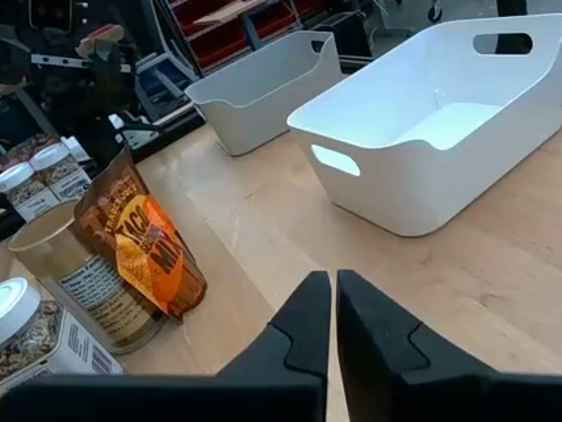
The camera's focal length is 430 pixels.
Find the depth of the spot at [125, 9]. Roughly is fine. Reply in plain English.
The depth is 139in.
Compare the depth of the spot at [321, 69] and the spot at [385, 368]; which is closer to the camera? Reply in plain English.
The spot at [385, 368] is closer.
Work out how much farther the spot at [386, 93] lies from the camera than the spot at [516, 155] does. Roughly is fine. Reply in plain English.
Around 4in deeper.
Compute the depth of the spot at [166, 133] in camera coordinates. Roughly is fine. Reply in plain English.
Estimated at 28in.
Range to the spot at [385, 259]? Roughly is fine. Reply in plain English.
The depth is 12in.
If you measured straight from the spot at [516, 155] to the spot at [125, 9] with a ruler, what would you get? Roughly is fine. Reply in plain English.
Best guess: 153in.
